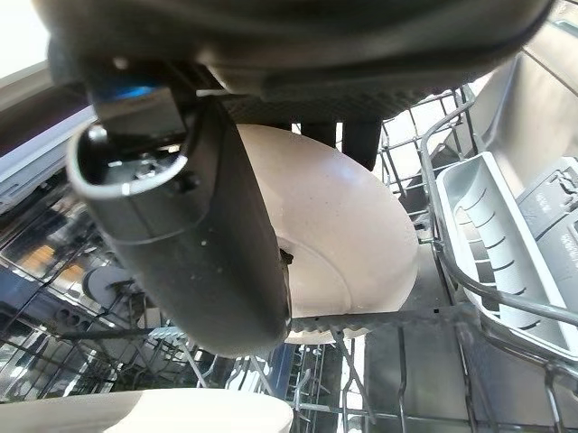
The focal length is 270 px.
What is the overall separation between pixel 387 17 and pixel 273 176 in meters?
0.061

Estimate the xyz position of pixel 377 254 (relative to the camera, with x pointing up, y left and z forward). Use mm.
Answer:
(-12, -36, 111)

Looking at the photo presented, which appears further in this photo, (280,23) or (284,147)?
(284,147)

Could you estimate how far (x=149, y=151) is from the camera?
4.9 cm

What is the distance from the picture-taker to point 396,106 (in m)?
0.073

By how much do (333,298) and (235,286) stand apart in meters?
0.076

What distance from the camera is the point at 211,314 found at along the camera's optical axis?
0.067m

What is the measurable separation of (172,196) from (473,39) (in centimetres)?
5.4

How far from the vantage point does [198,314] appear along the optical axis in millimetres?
67

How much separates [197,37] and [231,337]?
0.067 meters

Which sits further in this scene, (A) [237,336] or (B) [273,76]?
(A) [237,336]

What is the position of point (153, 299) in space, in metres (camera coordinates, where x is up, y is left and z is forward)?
(-0.018, 0.031, 0.064)

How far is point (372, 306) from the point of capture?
0.132m

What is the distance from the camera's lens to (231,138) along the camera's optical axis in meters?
0.058

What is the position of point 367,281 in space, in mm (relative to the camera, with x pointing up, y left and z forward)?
(-25, -34, 119)

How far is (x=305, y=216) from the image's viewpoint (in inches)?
3.91

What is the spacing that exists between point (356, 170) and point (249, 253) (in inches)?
2.26

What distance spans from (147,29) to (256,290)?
2.10 inches

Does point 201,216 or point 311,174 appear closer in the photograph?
point 201,216

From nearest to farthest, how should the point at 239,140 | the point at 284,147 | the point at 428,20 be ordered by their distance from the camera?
the point at 428,20 → the point at 239,140 → the point at 284,147

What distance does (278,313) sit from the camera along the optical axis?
0.076m

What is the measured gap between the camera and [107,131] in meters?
0.049

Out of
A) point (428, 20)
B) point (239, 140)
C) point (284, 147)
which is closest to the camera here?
point (428, 20)
